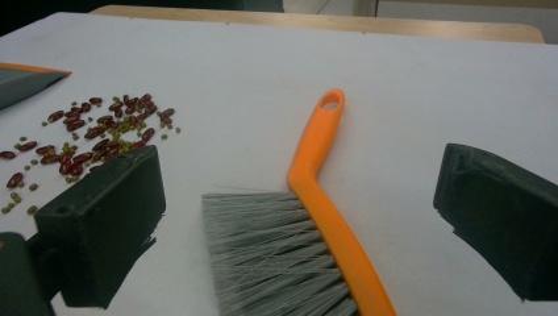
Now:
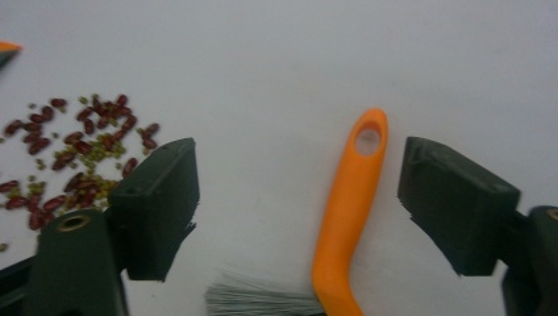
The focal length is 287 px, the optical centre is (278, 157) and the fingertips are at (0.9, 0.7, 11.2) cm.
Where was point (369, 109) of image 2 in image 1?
[332, 88]
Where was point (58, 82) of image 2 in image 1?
[97, 89]
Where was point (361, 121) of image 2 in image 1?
[326, 94]
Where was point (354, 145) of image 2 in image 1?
[321, 107]
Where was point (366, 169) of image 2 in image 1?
[329, 114]
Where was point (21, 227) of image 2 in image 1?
[52, 174]
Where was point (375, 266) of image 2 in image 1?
[339, 178]
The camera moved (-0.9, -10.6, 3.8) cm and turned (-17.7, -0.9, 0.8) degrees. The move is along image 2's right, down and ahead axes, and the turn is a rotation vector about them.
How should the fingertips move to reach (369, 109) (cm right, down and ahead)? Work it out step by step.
In image 1: (332, 88)
Lens distortion: small
Without the rotation = (332, 88) rotated by (17.7, 0.9, -0.8) degrees = (343, -18)
Disparity in y = -18 - 109 = -127 px
Pixels from centre = -18 - 157 = -175 px
Depth = (focal length * move down - pixels from centre * move ahead) / disparity = (287 * (-10.6) - (-175) * 3.8) / (-127) = (-3042.2 - (-665)) / (-127) = -2377.2 / (-127) = 18.7 cm
Right of the camera = (x - centre x) * depth / focal length = (369 - 278) * 18.7 / 287 = 5.9 cm
Down from the camera = (y - centre y) * depth / focal length = (109 - 157) * 18.7 / 287 = -3.1 cm
From the fingertips = (right, down, depth) - fingertips = (5.9, -3.1, 18.7) - (0.9, 0.7, 11.2) = (5.0, -3.8, 7.5) cm
Would closing now pinch that exact spot? no
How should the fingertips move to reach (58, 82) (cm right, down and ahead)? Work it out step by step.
In image 1: (97, 89)
Lens distortion: small
Without the rotation = (97, 89) rotated by (17.7, 0.9, -0.8) degrees = (78, -11)
Disparity in y = -11 - 82 = -93 px
Pixels from centre = -11 - 157 = -168 px
Depth = (focal length * move down - pixels from centre * move ahead) / disparity = (287 * (-10.6) - (-168) * 3.8) / (-93) = (-3042.2 - (-638.4)) / (-93) = -2403.8 / (-93) = 25.8 cm
Right of the camera ≈ -20.0 cm
Down from the camera ≈ -6.9 cm
From the fingertips = (right, down, depth) - fingertips = (-20.0, -6.9, 25.8) - (0.9, 0.7, 11.2) = (-20.9, -7.6, 14.6) cm
Would closing now pinch that exact spot? no
